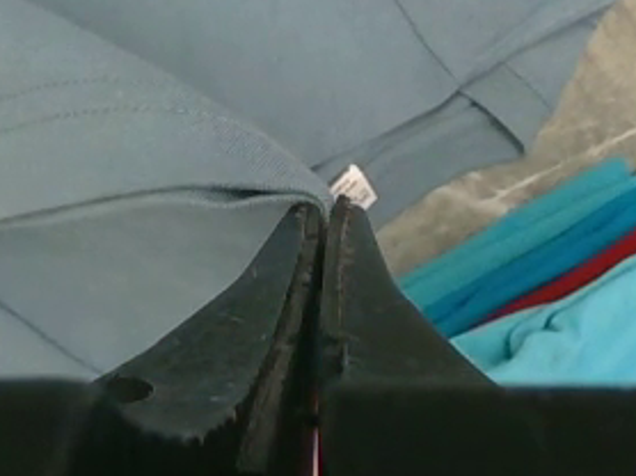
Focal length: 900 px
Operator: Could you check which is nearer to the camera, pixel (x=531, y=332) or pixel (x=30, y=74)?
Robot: pixel (x=30, y=74)
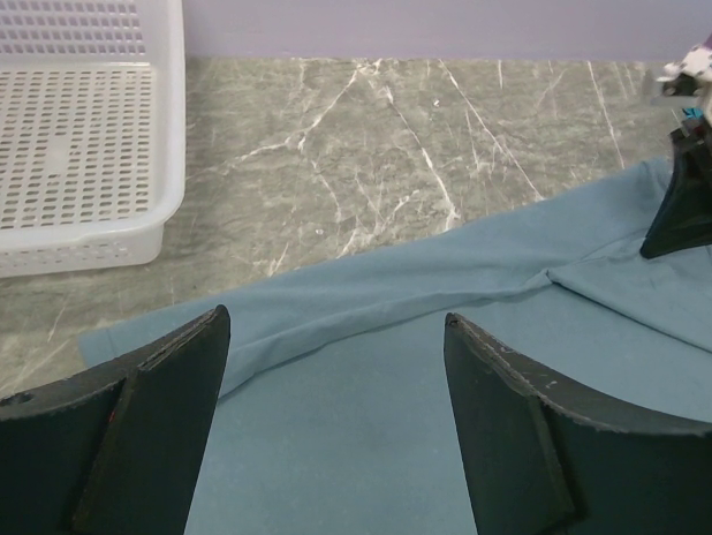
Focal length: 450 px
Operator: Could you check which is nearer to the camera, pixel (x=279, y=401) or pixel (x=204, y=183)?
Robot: pixel (x=279, y=401)
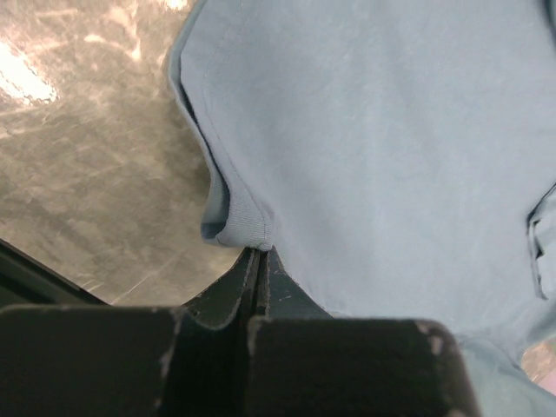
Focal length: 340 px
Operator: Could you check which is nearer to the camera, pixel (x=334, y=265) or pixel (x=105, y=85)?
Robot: pixel (x=105, y=85)
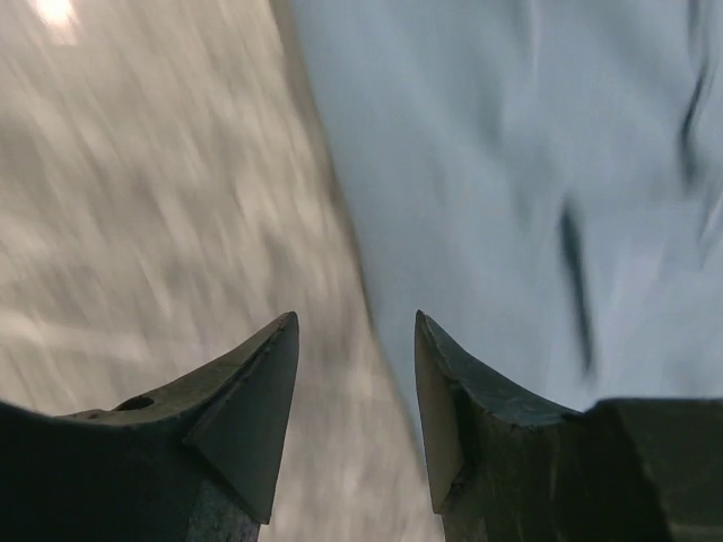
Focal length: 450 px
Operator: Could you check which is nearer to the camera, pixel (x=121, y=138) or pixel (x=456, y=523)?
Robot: pixel (x=456, y=523)
